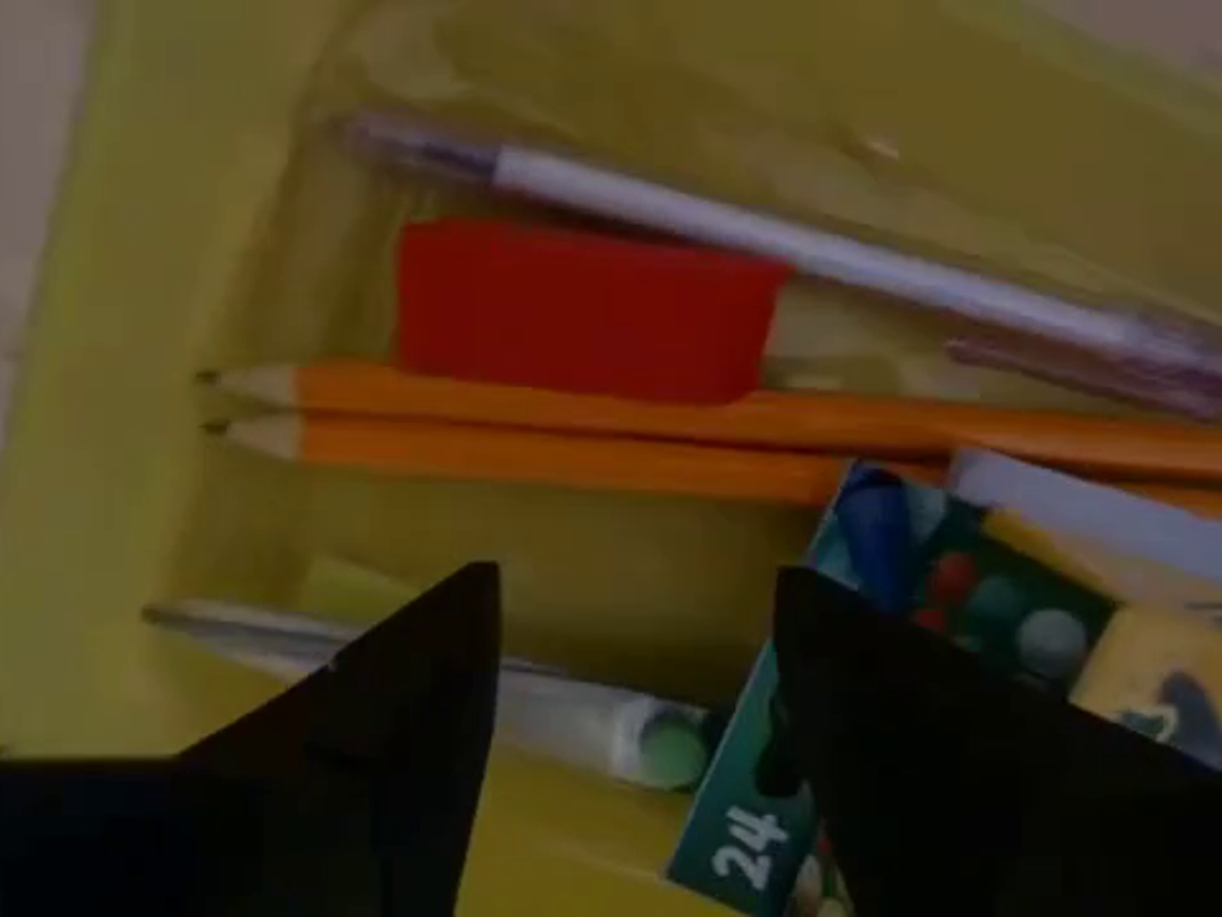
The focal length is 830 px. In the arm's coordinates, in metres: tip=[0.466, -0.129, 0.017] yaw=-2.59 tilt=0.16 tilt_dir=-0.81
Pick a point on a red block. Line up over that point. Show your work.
Red block: pixel (586, 312)
Where the gripper would land: (650, 577)
Error right in the picture ≈ -0.009 m
Error up in the picture ≈ 0.039 m
Picture right, in the arm's axes = (cos(yaw), sin(yaw)) = (cos(-2.59), sin(-2.59)) = (-0.852, -0.524)
Picture up, in the arm's axes = (-sin(yaw), cos(yaw)) = (0.524, -0.852)
Move = error right × picture right + error up × picture up = -0.009 × (-0.852, -0.524) + 0.039 × (0.524, -0.852) = (0.028, -0.029) m
Goal = tip + move = (0.466, -0.129) + (0.028, -0.029) = (0.494, -0.158) m
Length of the move = √(0.028² + (-0.029)²) = 0.040 m
Lined up before the move (within 0.02 m)? 0.040 ≥ 0.02, so no
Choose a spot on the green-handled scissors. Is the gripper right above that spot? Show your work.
Green-handled scissors: pixel (551, 727)
Where the gripper would land: (650, 577)
Error right in the picture ≈ -0.014 m
Error up in the picture ≈ -0.019 m
Picture right, in the arm's axes = (cos(yaw), sin(yaw)) = (cos(-2.59), sin(-2.59)) = (-0.852, -0.524)
Picture up, in the arm's axes = (-sin(yaw), cos(yaw)) = (0.524, -0.852)
Move = error right × picture right + error up × picture up = -0.014 × (-0.852, -0.524) + (-0.019) × (0.524, -0.852) = (0.002, 0.024) m
Goal = tip + move = (0.466, -0.129) + (0.002, 0.024) = (0.468, -0.105) m
Length of the move = √(0.002² + 0.024²) = 0.024 m
Lined up (within 0.02 m)? 0.024 ≥ 0.02, so no
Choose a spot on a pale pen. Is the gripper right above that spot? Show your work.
Pale pen: pixel (828, 255)
Where the gripper would land: (650, 577)
Error right in the picture ≈ 0.022 m
Error up in the picture ≈ 0.046 m
Picture right, in the arm's axes = (cos(yaw), sin(yaw)) = (cos(-2.59), sin(-2.59)) = (-0.852, -0.524)
Picture up, in the arm's axes = (-sin(yaw), cos(yaw)) = (0.524, -0.852)
Move = error right × picture right + error up × picture up = 0.022 × (-0.852, -0.524) + 0.046 × (0.524, -0.852) = (0.005, -0.051) m
Goal = tip + move = (0.466, -0.129) + (0.005, -0.051) = (0.471, -0.180) m
Length of the move = √(0.005² + (-0.051)²) = 0.051 m
Lined up (within 0.02 m)? 0.051 ≥ 0.02, so no
